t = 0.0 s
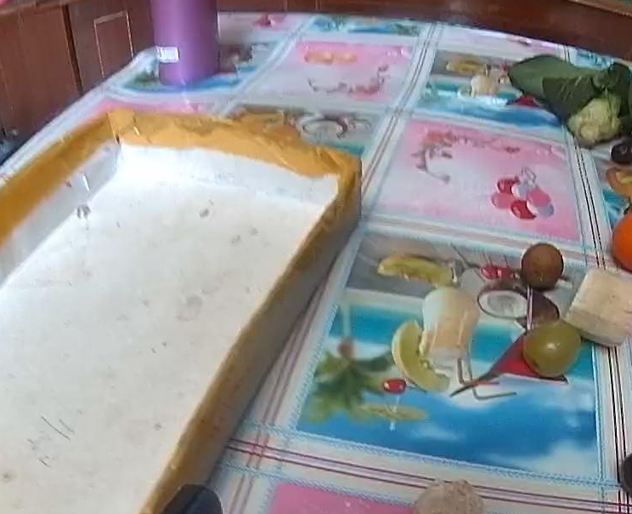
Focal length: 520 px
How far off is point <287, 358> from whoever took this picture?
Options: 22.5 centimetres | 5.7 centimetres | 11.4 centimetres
22.5 centimetres
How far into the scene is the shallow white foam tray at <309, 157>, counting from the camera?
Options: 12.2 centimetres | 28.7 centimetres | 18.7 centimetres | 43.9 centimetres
28.7 centimetres
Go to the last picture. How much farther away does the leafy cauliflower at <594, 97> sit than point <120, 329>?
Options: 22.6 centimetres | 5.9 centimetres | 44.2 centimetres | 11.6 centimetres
11.6 centimetres
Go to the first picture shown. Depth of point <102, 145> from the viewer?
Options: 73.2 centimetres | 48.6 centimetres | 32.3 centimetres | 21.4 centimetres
32.3 centimetres
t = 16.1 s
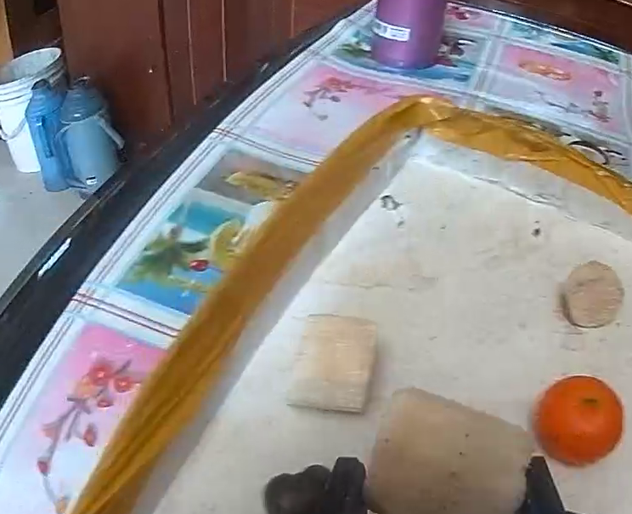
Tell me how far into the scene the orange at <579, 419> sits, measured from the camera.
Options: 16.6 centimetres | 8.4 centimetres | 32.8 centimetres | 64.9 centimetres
16.6 centimetres
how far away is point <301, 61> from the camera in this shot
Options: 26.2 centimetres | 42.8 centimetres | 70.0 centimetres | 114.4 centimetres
42.8 centimetres
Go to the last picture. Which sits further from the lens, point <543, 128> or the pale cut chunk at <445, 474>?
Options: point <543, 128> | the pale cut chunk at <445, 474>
point <543, 128>
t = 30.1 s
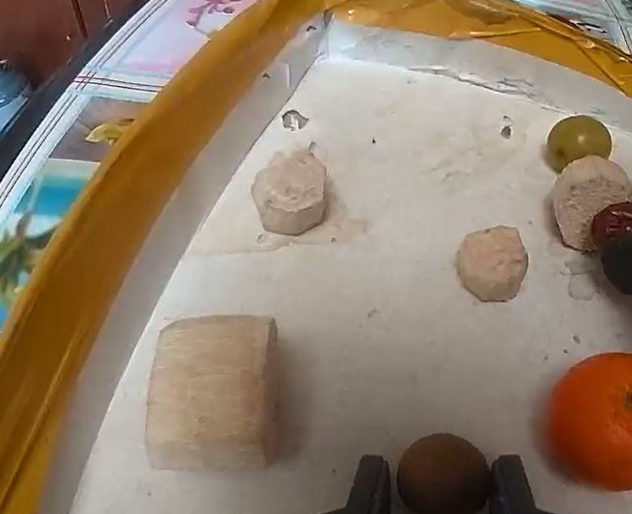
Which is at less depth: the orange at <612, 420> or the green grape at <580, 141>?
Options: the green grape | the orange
the orange
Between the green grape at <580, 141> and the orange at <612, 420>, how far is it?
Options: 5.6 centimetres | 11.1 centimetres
11.1 centimetres
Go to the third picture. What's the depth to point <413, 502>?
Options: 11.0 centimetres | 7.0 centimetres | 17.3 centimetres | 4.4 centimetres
11.0 centimetres
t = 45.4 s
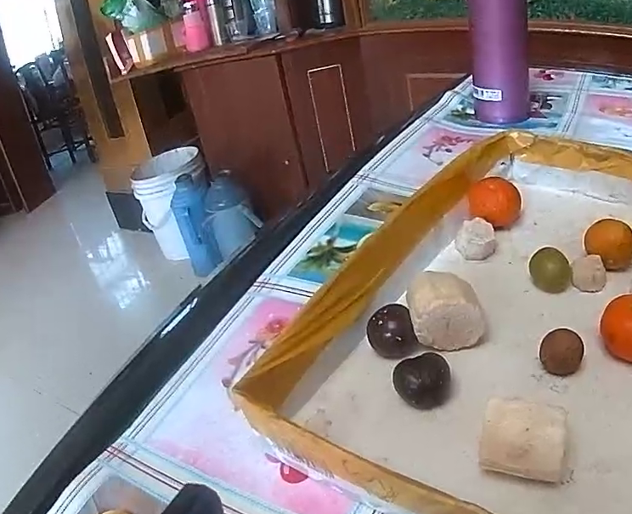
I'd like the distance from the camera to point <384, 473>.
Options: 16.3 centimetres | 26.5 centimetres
16.3 centimetres
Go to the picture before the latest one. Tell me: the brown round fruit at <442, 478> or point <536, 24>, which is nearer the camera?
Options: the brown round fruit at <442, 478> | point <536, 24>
the brown round fruit at <442, 478>
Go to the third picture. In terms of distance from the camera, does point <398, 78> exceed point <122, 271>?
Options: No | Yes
Yes
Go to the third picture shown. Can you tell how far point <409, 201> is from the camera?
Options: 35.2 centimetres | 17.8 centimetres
17.8 centimetres
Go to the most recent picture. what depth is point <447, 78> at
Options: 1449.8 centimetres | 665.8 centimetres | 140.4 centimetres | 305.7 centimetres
140.4 centimetres
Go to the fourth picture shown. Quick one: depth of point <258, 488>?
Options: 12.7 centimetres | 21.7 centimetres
21.7 centimetres
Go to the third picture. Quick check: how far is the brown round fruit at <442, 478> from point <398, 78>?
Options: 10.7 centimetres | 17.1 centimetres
17.1 centimetres
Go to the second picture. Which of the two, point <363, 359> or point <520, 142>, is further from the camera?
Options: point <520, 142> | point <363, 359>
point <520, 142>
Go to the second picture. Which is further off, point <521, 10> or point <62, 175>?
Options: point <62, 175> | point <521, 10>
point <62, 175>
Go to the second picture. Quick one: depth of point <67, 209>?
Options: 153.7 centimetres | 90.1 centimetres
153.7 centimetres
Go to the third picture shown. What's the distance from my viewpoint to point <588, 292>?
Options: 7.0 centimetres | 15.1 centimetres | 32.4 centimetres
15.1 centimetres
